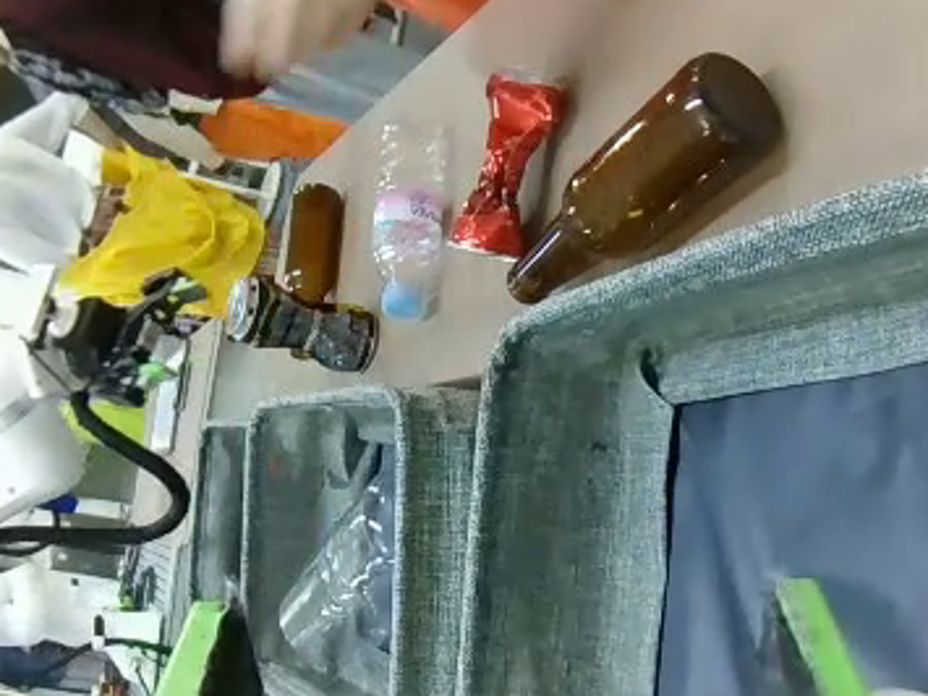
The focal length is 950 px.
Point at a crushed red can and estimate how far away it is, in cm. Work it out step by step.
Position in the image: (526, 103)
Opposite edges: (489, 255), (532, 77)
Size in pixels = √((532 − 489)² + (255 − 77)²) = 183 px
Physical size ≈ 11.8 cm
Distance from the camera = focal length × physical size ÷ size in pixels = 950 × 11.8 ÷ 183 = 61.3 cm
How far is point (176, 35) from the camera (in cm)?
202.9
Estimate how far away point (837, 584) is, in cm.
33.4
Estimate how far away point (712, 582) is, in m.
0.40
